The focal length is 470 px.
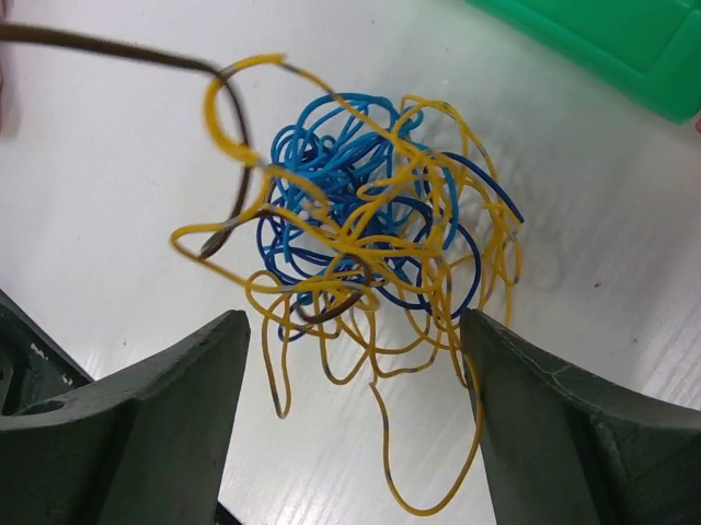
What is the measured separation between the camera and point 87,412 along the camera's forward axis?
70 millimetres

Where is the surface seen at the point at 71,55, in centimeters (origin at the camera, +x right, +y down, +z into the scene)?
(-16.2, -12.1, 27.6)

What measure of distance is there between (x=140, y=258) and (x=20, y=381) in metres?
0.129

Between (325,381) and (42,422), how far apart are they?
0.146 m

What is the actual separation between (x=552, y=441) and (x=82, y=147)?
11.31 inches

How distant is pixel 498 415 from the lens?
109 millimetres

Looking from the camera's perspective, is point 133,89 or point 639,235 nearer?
point 639,235

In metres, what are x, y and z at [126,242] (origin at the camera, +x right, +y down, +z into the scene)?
(-0.121, -0.011, 0.257)

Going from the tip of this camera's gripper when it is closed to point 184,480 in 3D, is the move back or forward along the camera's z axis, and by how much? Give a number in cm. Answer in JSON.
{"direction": "back", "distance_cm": 5.4}

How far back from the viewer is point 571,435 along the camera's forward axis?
0.072 m

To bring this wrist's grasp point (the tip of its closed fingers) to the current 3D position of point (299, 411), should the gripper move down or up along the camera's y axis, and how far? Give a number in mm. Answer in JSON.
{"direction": "down", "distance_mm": 48}

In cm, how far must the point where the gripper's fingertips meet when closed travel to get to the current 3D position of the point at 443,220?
4.7

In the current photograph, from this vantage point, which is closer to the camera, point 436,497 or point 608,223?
point 608,223

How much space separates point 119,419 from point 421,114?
0.148m

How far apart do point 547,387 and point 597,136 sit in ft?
0.346

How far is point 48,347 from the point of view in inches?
11.60

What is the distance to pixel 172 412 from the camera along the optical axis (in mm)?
90

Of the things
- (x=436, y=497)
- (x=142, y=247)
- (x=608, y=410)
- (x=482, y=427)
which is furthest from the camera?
(x=142, y=247)

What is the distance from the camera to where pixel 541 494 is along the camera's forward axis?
3.31 inches

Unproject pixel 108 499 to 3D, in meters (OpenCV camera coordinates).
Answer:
(-0.034, 0.034, 0.067)

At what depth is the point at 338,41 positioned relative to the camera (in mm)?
196

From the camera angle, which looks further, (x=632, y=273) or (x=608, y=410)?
(x=632, y=273)

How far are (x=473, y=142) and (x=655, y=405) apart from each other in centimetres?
11.7

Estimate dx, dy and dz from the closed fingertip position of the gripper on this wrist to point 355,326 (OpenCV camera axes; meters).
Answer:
(0.002, 0.009, 0.043)

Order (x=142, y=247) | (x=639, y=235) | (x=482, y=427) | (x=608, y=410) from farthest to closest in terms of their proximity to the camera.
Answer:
(x=142, y=247)
(x=639, y=235)
(x=482, y=427)
(x=608, y=410)

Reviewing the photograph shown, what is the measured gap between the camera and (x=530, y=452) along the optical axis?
0.293 feet

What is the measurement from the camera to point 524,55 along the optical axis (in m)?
0.163
